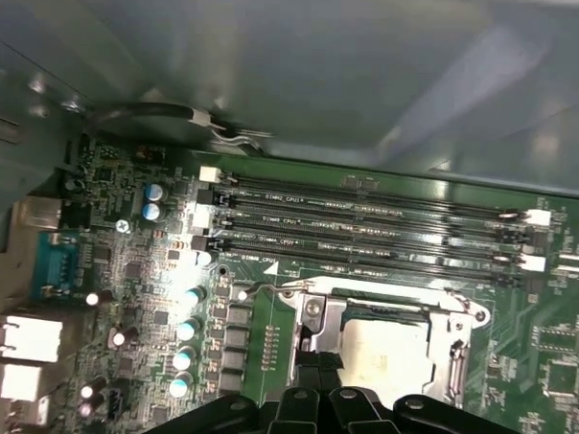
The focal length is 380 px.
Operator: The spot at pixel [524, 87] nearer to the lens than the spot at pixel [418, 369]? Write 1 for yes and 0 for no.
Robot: 1
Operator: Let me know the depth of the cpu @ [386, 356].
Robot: 176 mm
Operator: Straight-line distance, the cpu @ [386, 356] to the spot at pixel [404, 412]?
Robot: 74 mm
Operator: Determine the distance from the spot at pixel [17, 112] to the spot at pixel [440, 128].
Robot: 127 mm
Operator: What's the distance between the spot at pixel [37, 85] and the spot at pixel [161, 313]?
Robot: 112 mm
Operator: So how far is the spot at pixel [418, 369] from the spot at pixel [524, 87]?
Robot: 138 mm
